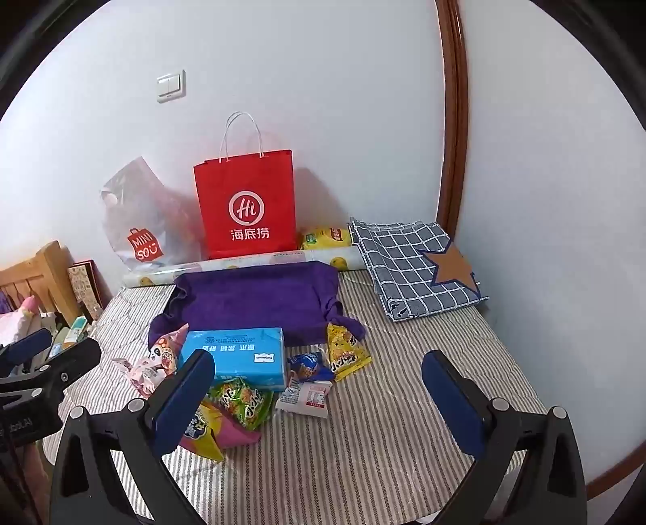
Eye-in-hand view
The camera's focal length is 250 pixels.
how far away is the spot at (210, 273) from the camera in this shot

53.9 cm

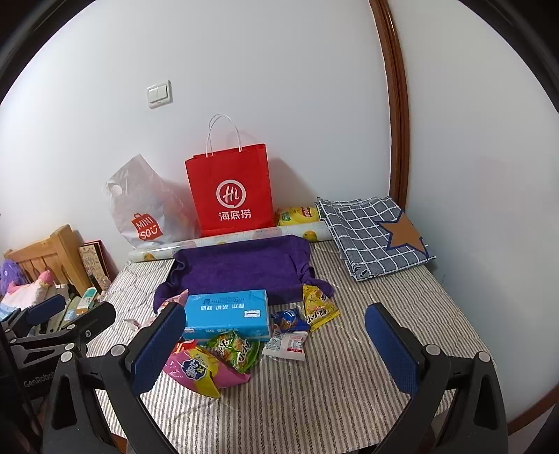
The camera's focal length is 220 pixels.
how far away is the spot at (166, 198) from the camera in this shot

56.6 cm

